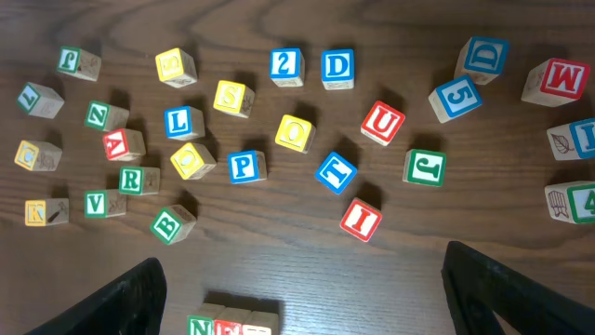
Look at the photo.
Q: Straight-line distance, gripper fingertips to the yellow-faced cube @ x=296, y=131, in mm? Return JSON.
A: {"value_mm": 208}
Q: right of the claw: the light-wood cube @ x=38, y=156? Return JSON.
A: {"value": false}
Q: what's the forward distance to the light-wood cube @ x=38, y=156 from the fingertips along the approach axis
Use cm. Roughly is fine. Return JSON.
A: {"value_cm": 26}
